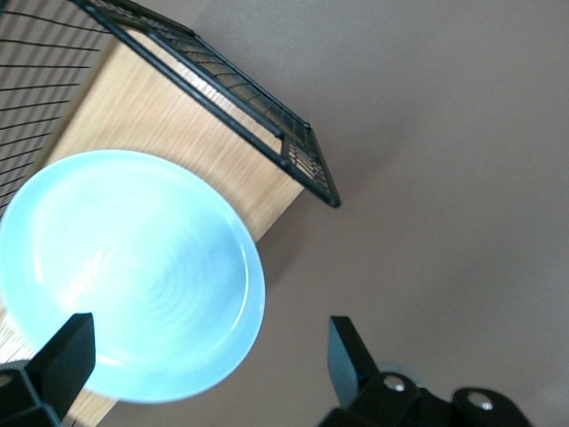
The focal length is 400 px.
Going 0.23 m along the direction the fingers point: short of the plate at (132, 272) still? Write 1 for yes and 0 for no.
0
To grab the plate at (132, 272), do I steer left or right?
left
